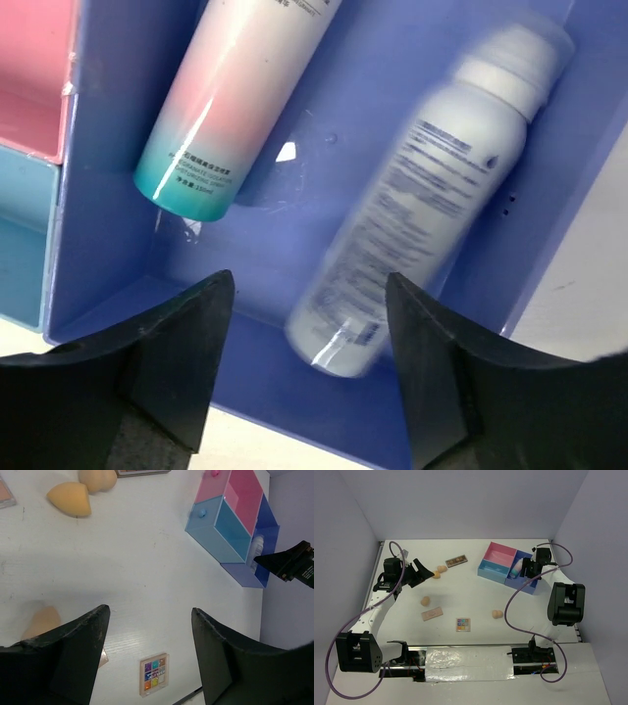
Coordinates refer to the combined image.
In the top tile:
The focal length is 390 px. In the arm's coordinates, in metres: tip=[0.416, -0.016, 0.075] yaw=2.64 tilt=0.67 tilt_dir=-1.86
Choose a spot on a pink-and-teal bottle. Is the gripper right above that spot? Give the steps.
Pink-and-teal bottle: pixel (245, 88)
Going straight down, the gripper lands at: (329, 246)
Gap right in the image ≈ -0.024 m
Gap up in the image ≈ 0.073 m
Image right, in the arm's axes = (cos(yaw), sin(yaw)) = (cos(2.64), sin(2.64)) = (-0.877, 0.481)
Image up, in the arm's axes = (-sin(yaw), cos(yaw)) = (-0.481, -0.877)
Move = gap right × image right + gap up × image up = -0.024 × (-0.877, 0.481) + 0.073 × (-0.481, -0.877) = (-0.014, -0.076) m
Goal = tip + move = (0.416, -0.016) + (-0.014, -0.076) = (0.402, -0.092) m
Distance to move = √((-0.014)² + (-0.076)²) = 0.077 m
Lined up (within 0.02 m)? 0.077 ≥ 0.02, so no
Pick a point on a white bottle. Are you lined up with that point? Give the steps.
White bottle: pixel (432, 195)
Going straight down, the gripper lands at: (329, 246)
Gap right in the image ≈ 0.046 m
Gap up in the image ≈ 0.033 m
Image right, in the arm's axes = (cos(yaw), sin(yaw)) = (cos(2.64), sin(2.64)) = (-0.877, 0.481)
Image up, in the arm's axes = (-sin(yaw), cos(yaw)) = (-0.481, -0.877)
Move = gap right × image right + gap up × image up = 0.046 × (-0.877, 0.481) + 0.033 × (-0.481, -0.877) = (-0.056, -0.007) m
Goal = tip + move = (0.416, -0.016) + (-0.056, -0.007) = (0.360, -0.023) m
Distance to move = √((-0.056)² + (-0.007)²) = 0.056 m
Lined up (within 0.02 m)? 0.056 ≥ 0.02, so no
